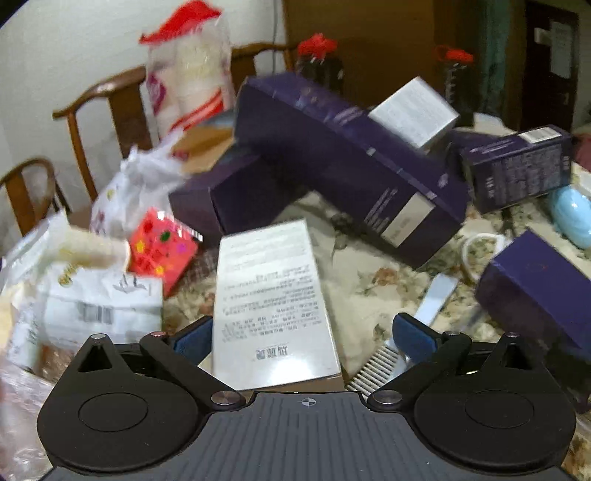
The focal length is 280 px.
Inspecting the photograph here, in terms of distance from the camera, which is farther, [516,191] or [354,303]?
[516,191]

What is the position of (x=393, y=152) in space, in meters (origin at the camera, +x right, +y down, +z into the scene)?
(0.057, -0.064, 0.168)

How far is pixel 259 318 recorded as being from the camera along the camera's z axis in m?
0.135

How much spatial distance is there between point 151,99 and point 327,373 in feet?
1.318

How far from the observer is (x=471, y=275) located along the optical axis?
0.179 metres

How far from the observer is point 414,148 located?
0.592ft

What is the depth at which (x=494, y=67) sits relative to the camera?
753 mm

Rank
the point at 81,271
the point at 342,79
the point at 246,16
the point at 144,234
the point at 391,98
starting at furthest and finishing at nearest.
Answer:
the point at 246,16 → the point at 342,79 → the point at 391,98 → the point at 144,234 → the point at 81,271

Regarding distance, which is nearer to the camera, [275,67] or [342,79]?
[342,79]

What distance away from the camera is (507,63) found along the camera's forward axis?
751mm

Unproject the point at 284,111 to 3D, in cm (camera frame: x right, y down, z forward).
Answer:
(-1.5, -9.6, 17.4)

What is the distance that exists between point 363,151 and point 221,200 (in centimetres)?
10.0

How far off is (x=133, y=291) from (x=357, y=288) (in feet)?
0.473

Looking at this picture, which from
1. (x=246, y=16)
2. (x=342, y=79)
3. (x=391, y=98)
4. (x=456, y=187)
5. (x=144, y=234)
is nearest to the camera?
(x=456, y=187)

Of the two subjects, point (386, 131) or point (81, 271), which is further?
point (386, 131)

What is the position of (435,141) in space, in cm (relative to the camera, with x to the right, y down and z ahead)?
(12.2, -10.2, 22.7)

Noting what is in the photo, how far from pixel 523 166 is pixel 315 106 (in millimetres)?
200

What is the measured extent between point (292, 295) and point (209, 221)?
91mm

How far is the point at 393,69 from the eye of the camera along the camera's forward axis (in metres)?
0.694

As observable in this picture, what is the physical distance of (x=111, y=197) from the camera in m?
0.230

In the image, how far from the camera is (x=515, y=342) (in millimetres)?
75

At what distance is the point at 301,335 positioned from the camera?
126 millimetres

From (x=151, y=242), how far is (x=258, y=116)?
13.1 cm
